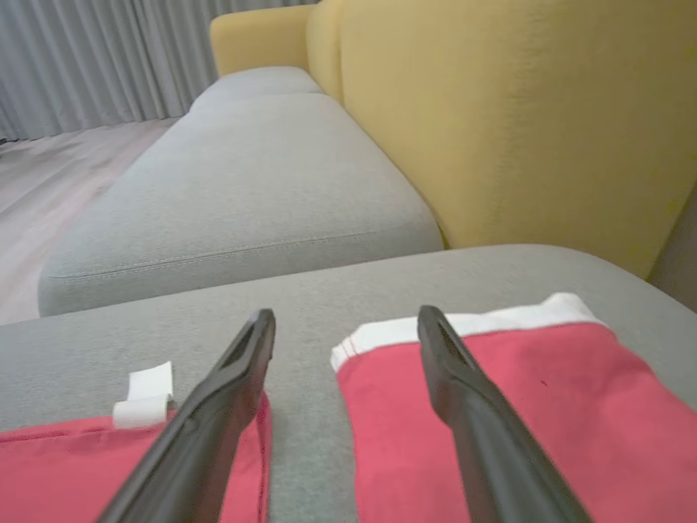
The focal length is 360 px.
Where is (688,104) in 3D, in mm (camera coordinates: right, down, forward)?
(367, -169, 388)

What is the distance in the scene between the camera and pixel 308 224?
18.44 inches

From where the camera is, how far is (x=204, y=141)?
2.529 feet

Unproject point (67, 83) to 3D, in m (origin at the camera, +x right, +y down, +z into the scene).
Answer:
(-2.326, -1.478, 2.945)

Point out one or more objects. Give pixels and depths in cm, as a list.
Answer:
- yellow backrest [530, 109]: 38.4 cm

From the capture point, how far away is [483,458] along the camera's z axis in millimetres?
64

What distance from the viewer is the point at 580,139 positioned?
0.392 metres

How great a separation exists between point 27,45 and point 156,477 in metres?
4.064

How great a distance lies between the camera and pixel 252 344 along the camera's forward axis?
0.088 meters

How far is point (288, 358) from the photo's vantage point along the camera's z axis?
0.226 meters

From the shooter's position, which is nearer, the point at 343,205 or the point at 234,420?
the point at 234,420

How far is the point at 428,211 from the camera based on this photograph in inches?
20.61

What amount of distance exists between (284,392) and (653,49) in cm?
46.2

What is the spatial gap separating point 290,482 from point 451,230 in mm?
430

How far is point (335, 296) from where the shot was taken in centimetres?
29.4

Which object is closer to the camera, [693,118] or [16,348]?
[16,348]

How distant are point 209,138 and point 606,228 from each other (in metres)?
0.747

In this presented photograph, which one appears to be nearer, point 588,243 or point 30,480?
point 30,480
